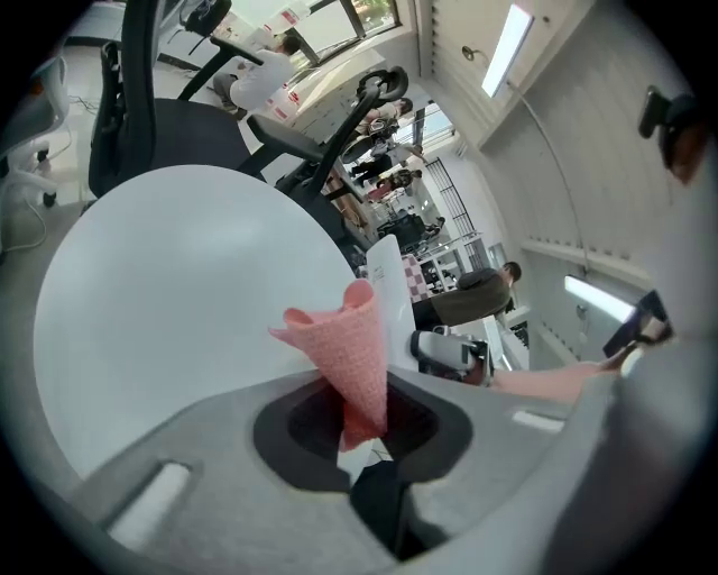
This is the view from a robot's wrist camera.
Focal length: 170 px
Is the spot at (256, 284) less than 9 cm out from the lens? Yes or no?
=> No.
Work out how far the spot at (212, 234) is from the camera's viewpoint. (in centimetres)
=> 15.1 cm.
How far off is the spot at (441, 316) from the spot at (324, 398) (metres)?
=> 1.320 m.
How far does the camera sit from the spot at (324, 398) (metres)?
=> 0.074 m.
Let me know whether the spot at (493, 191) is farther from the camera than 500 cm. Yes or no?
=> No.
